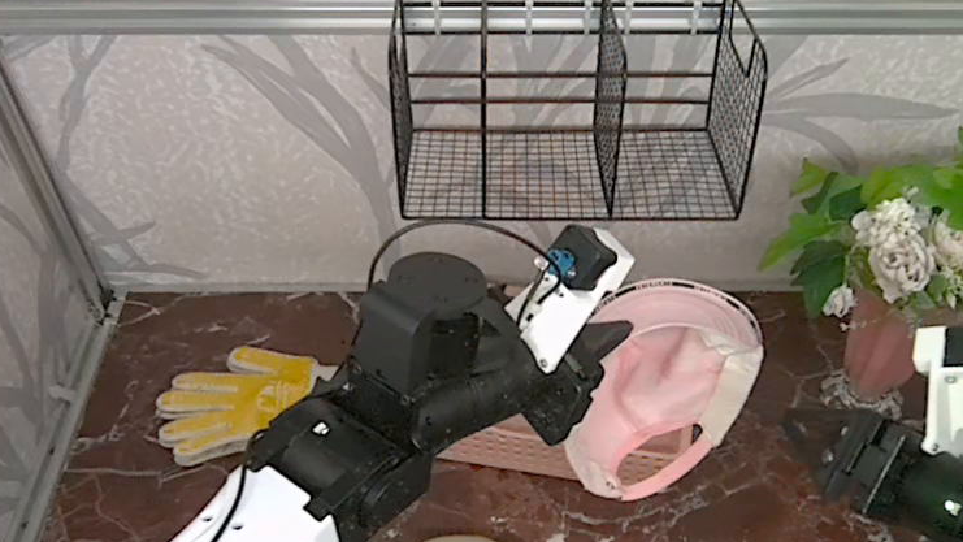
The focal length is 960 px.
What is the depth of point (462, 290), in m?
0.538
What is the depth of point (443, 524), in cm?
101.6
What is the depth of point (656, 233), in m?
1.216
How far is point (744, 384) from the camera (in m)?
0.810
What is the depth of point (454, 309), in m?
0.524
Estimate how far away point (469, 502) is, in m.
1.034
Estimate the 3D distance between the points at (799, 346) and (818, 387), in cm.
6.9
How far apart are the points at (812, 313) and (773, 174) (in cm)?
30.0
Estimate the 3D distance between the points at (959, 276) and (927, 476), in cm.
29.3
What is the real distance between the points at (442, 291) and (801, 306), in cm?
48.9
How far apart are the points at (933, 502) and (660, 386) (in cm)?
27.9
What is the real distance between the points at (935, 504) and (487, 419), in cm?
29.6
